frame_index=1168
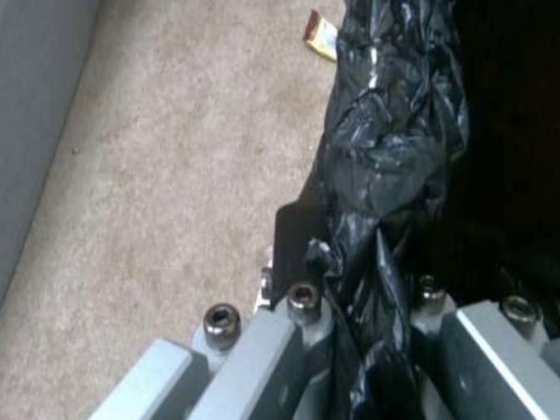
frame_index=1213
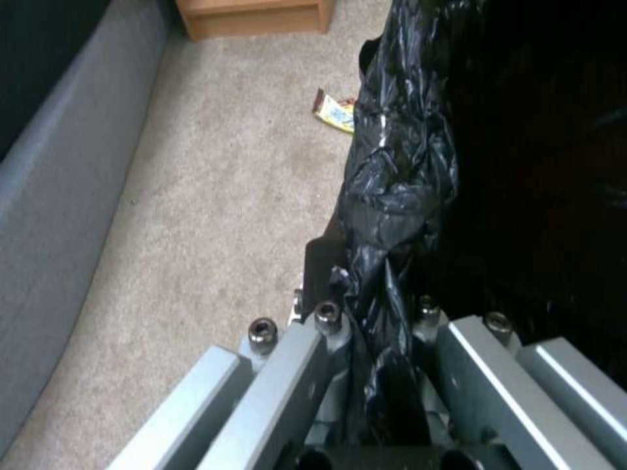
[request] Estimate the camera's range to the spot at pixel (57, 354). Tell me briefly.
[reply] Roughly 20.7 in.
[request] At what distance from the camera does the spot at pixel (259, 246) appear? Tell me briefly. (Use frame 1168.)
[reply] Around 20.8 in.
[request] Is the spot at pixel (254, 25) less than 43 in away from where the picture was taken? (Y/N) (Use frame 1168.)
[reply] Y
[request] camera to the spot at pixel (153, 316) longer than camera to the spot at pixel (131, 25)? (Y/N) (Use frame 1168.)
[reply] N
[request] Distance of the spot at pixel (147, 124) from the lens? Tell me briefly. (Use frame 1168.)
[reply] About 25.9 in from the camera.
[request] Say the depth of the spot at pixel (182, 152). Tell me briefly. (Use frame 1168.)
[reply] Maybe 24.3 in.
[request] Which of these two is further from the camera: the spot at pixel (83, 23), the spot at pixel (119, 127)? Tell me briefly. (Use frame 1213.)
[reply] I'd go with the spot at pixel (119, 127).
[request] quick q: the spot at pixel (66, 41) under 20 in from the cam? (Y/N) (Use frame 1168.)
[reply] N
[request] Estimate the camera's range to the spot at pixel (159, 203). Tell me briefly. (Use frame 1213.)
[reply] The spot at pixel (159, 203) sits about 25.5 in away.
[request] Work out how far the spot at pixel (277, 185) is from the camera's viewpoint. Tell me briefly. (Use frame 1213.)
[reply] Somewhere near 24.2 in.
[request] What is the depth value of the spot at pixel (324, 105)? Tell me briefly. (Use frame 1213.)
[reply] About 25.7 in from the camera.
